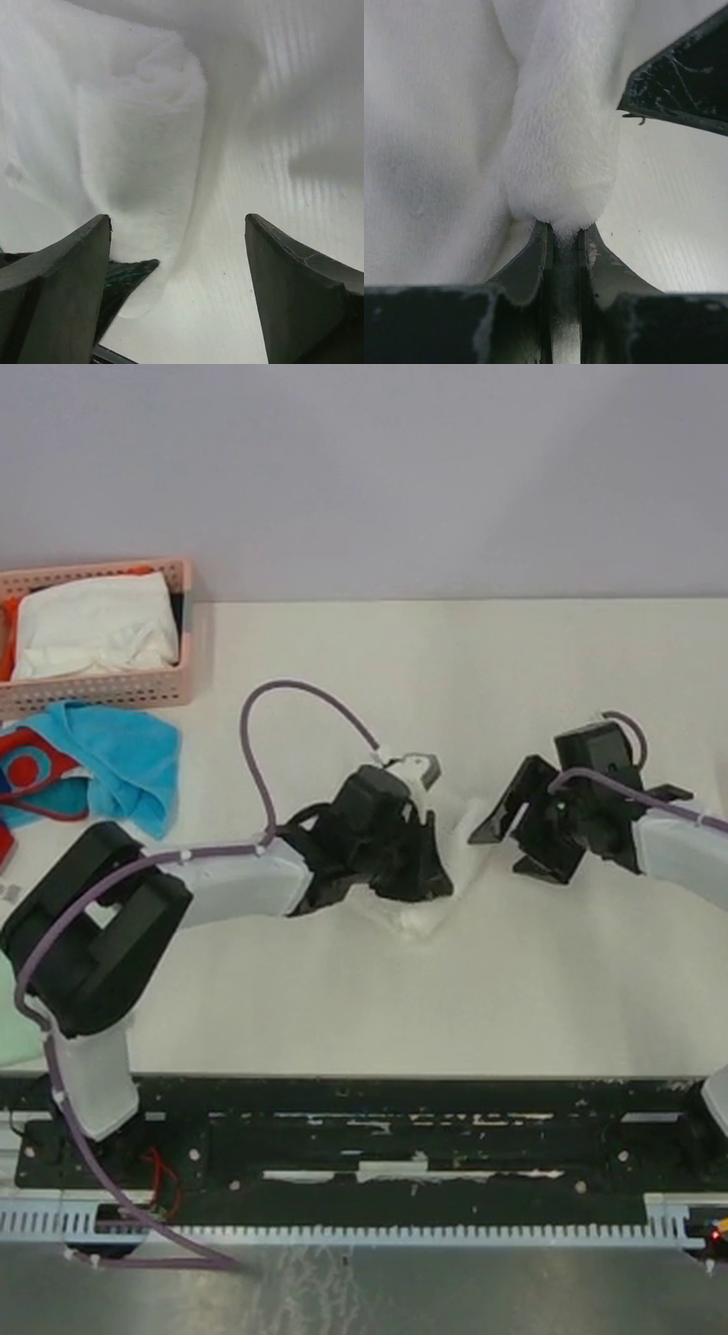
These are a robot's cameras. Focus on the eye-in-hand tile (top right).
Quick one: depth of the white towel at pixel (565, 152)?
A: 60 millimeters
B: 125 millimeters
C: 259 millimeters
B
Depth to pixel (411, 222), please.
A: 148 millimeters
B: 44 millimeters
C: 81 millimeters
A
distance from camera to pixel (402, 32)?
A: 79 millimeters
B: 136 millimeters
B
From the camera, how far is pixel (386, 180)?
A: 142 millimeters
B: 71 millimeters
A
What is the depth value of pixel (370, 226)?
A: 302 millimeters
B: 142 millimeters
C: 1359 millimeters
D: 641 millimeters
B
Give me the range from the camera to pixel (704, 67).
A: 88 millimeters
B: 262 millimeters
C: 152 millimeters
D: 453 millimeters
A
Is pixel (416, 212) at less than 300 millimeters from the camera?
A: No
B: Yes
B
